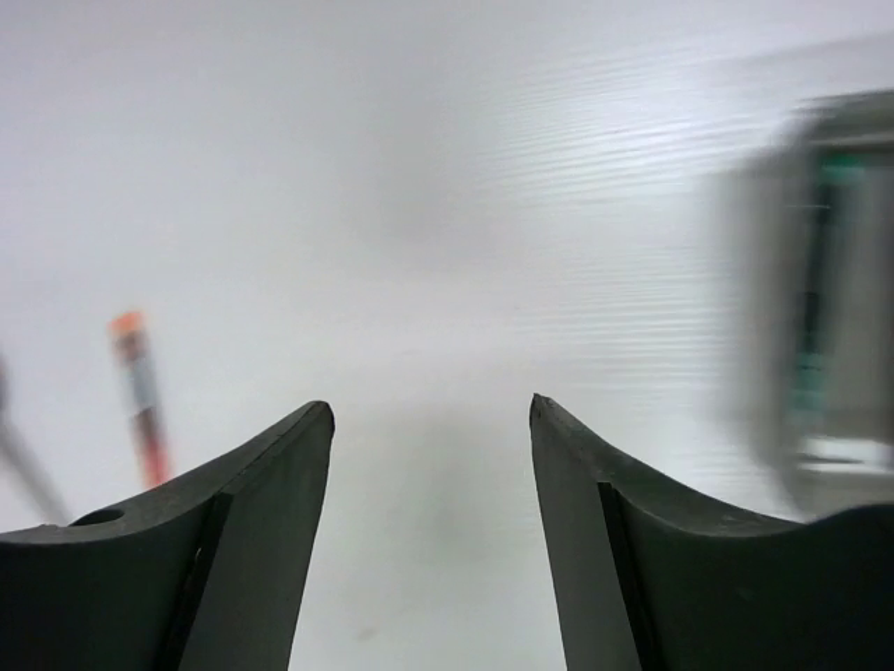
Relative to the gripper, how far over to the left or right is the organizer @ (x=824, y=308)? (Unit: mm)
=> For the organizer @ (x=824, y=308): 175 mm right.
In the approach direction, what's the distance between the fingertips and the organizer @ (x=824, y=308)? (Unit: mm)
=> Close to 88 mm.
